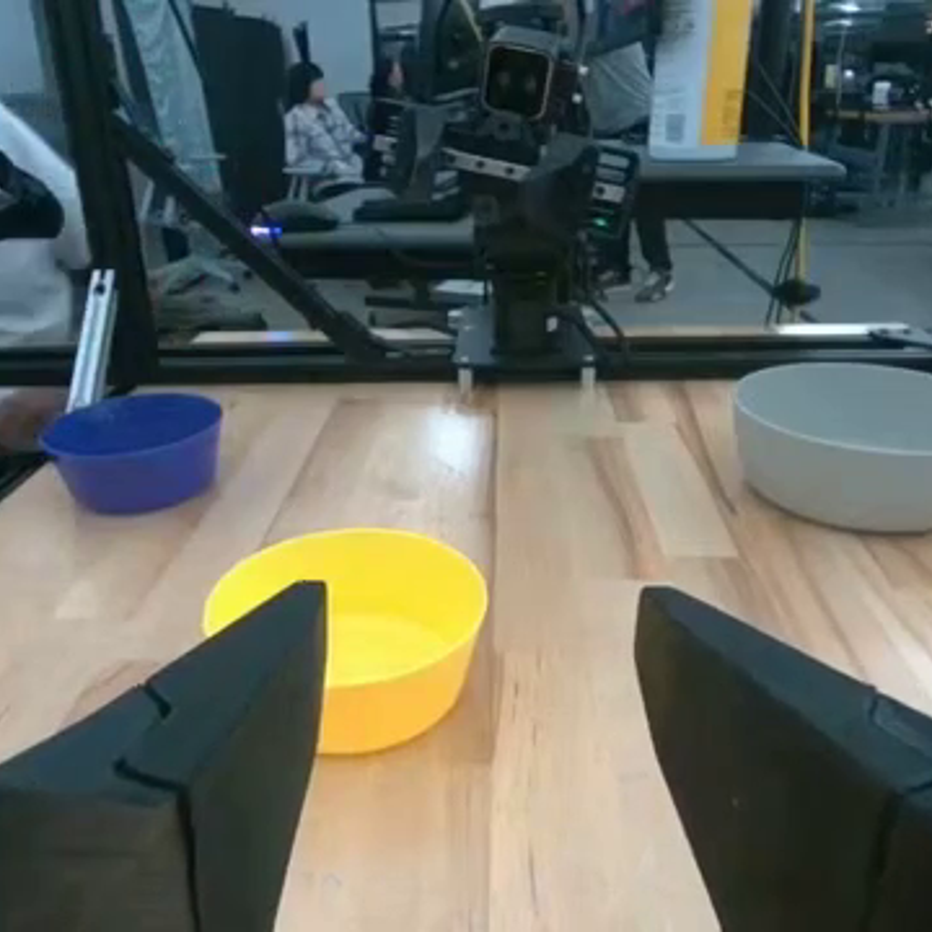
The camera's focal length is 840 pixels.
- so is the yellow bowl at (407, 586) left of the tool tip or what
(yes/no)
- Yes.
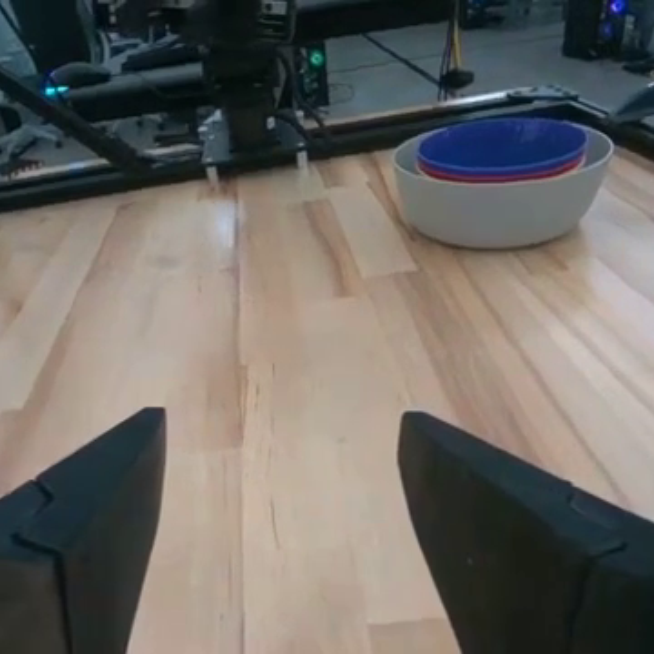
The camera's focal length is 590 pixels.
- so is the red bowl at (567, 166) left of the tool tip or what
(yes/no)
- No.
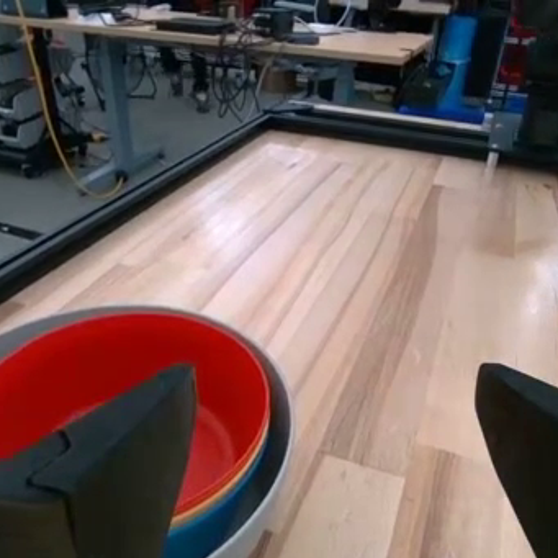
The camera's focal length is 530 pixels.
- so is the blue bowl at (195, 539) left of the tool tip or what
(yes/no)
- Yes.
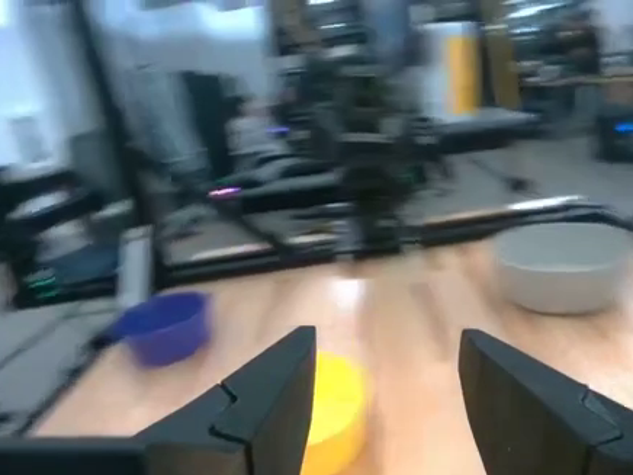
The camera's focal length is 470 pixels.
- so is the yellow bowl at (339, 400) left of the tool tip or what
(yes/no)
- Yes.
